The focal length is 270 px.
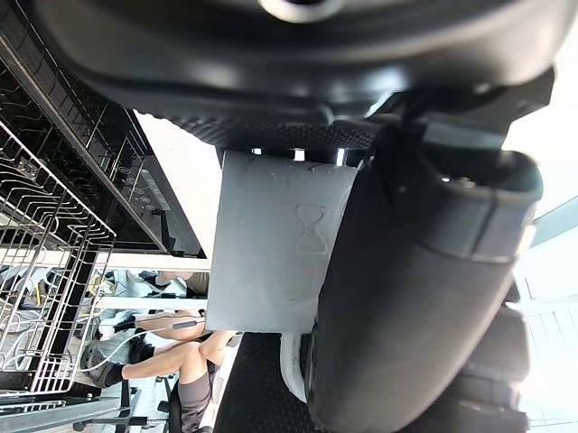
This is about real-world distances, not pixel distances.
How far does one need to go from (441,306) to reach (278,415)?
7.6 cm

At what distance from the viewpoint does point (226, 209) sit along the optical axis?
3.48 inches

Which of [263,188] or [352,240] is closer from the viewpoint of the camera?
[352,240]

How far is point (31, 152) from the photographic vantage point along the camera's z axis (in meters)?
0.39

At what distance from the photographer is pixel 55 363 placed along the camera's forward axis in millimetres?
489

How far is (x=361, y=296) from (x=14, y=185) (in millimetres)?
624

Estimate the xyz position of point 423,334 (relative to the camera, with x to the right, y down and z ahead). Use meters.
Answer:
(0.024, 0.021, 0.054)

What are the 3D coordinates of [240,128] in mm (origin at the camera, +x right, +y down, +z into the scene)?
(-17, -28, 74)

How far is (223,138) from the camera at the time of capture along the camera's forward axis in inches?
3.22

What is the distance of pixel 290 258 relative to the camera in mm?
89

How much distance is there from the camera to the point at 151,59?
0.04m

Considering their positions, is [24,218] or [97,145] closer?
[97,145]

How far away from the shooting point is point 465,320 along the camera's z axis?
0.05m

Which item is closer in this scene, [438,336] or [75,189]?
[438,336]

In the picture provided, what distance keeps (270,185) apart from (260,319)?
4.5 centimetres

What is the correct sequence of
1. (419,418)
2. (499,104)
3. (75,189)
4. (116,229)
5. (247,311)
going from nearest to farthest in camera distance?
(499,104)
(419,418)
(247,311)
(75,189)
(116,229)

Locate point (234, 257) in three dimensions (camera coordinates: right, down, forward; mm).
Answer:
(-23, 9, 89)

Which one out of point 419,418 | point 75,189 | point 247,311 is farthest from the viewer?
point 75,189

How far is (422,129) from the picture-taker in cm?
4.6

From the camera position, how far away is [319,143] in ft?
0.24

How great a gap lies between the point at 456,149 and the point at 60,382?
0.71m

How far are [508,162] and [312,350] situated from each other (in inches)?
2.59

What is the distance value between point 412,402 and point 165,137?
316 millimetres
